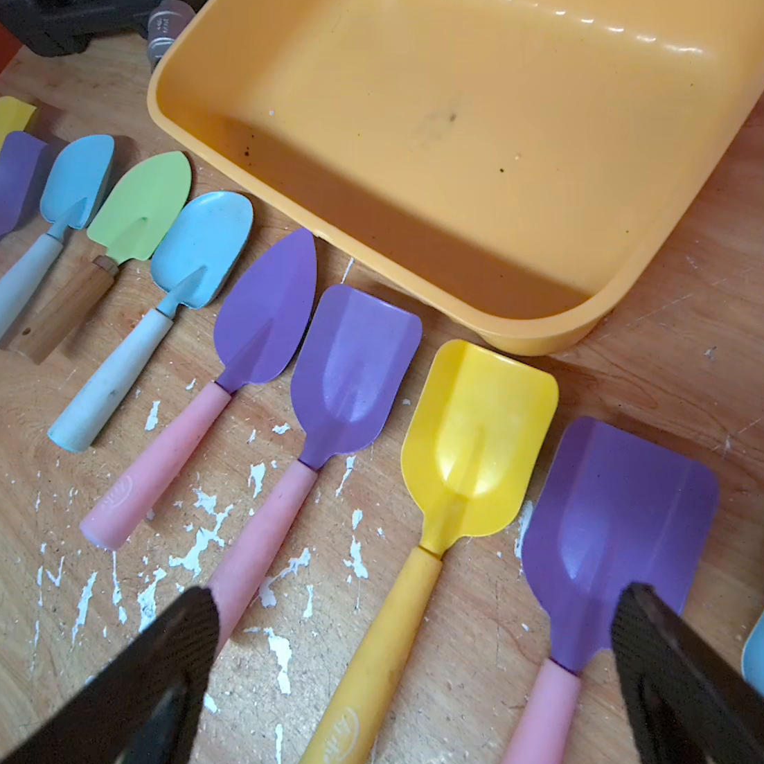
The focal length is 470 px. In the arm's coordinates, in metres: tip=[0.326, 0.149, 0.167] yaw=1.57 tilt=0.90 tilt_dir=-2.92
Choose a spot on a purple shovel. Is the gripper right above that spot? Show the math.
Purple shovel: at (618, 516)
Spot straight below the gripper: (502, 582)
Offset right in the picture ≈ 0.057 m
Offset up in the picture ≈ 0.028 m
Picture right, in the arm's axes = (cos(yaw), sin(yaw)) = (cos(1.57), sin(1.57)) = (0.001, 1.000)
Picture up, in the arm's axes = (-sin(yaw), cos(yaw)) = (-1.000, 0.001)
Move = offset right × picture right + offset up × picture up = 0.057 × (0.001, 1.000) + 0.028 × (-1.000, 0.001) = (-0.028, 0.057) m
Target = tip + move = (0.326, 0.149) + (-0.028, 0.057) = (0.298, 0.206) m
Length of the move = √((-0.028)² + 0.057²) = 0.064 m
Lined up (within 0.02 m)? 0.064 ≥ 0.02, so no
